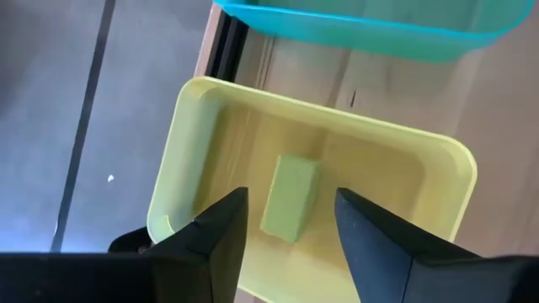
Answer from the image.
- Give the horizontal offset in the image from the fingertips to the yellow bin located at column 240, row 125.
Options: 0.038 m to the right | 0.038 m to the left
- 0.038 m to the left
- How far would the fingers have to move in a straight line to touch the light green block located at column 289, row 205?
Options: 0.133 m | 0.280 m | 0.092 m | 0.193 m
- 0.092 m
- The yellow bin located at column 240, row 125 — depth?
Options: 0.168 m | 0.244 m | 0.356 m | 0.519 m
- 0.244 m
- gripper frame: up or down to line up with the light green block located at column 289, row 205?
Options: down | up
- down
